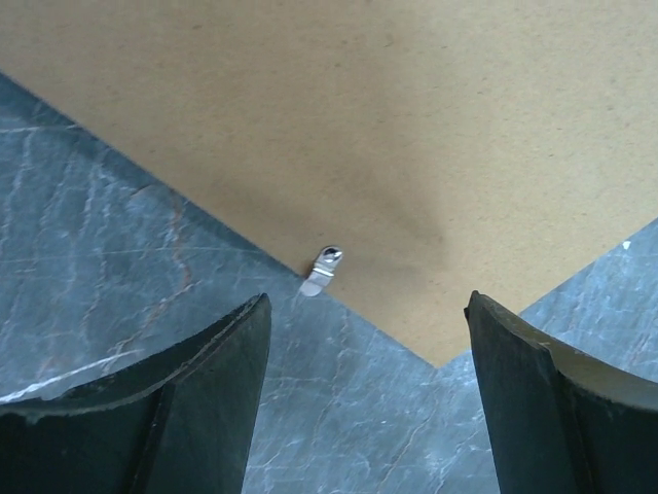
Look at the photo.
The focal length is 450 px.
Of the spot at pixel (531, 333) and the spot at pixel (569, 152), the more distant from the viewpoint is the spot at pixel (569, 152).
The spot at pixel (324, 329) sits 7.1 inches from the camera.
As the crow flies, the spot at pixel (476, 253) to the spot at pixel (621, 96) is 2.7 inches.
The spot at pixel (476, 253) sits 6.2 inches from the camera.
